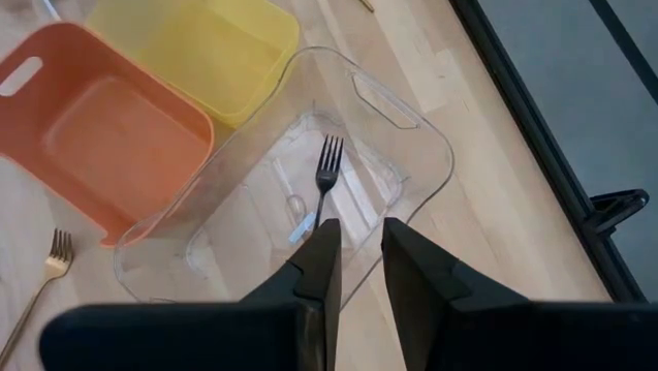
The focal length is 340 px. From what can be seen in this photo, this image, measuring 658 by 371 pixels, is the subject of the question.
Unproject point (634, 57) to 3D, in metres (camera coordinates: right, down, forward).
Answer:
(1.292, -0.541, 1.405)

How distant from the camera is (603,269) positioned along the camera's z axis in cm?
36.9

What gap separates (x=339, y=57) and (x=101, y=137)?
0.943 feet

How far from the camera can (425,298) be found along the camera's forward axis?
7.1 cm

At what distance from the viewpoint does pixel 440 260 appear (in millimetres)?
76

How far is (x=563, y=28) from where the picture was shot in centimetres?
138.5

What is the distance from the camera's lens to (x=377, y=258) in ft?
1.197

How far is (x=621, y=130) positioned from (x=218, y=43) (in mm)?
1569

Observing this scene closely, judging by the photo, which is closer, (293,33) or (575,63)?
(293,33)

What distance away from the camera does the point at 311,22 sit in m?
0.413

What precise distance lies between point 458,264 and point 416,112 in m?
0.351

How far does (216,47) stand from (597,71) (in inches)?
62.40

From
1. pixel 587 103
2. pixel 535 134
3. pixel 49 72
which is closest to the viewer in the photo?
pixel 49 72

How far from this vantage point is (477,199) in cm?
38.4

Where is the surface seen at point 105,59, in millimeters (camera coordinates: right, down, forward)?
(-235, -133, 349)

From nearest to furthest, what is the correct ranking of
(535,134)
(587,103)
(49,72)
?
(49,72), (535,134), (587,103)

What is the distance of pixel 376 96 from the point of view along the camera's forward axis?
0.401 m

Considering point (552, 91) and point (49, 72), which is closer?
point (49, 72)

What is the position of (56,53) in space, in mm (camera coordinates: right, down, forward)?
(-271, -131, 328)

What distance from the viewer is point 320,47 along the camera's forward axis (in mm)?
407

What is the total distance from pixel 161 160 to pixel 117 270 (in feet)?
0.401

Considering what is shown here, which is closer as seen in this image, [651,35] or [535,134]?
[535,134]

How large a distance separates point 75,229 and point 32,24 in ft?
0.828
